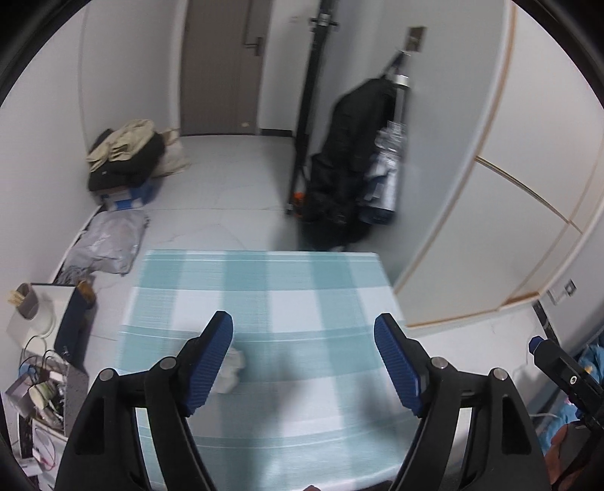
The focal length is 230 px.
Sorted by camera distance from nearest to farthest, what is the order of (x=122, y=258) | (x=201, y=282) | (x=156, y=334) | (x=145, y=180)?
(x=156, y=334)
(x=201, y=282)
(x=122, y=258)
(x=145, y=180)

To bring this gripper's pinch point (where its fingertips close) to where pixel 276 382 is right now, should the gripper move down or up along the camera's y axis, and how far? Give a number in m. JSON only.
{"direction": "down", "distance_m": 0.114}

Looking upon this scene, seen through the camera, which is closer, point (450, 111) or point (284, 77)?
point (450, 111)

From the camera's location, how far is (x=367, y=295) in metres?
0.359

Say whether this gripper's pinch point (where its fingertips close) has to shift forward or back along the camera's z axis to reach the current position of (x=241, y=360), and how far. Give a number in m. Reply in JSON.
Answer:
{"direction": "forward", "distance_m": 0.115}

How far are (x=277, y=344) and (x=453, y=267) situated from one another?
437 millimetres

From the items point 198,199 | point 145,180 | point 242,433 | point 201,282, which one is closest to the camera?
point 242,433

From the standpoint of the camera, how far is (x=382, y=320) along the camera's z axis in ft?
0.326

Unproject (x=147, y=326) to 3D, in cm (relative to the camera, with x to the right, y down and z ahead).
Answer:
(-21.2, 9.4, 26.0)

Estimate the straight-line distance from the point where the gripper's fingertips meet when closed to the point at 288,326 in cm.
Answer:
18.5

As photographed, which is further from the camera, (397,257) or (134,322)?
(397,257)

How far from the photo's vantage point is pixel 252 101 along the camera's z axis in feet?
6.045

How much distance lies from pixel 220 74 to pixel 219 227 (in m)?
1.700

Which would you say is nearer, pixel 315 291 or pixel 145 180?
pixel 315 291

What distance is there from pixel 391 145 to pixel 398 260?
233 mm

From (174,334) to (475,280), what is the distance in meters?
0.723

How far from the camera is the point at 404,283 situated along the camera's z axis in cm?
48.0

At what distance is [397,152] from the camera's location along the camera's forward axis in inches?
15.70

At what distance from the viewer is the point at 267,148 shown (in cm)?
183.1

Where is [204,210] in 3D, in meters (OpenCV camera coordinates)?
(-0.498, -0.242, 1.109)

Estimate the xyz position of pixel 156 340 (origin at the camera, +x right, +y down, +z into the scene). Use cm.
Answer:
(-19.1, 10.9, 25.1)

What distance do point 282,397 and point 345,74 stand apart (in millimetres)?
980

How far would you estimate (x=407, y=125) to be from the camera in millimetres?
386

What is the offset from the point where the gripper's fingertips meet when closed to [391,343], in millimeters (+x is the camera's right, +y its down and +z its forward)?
(38, 1, -44)

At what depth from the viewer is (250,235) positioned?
1.028m

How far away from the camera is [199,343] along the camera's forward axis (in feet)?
0.269

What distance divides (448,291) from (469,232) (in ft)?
0.749
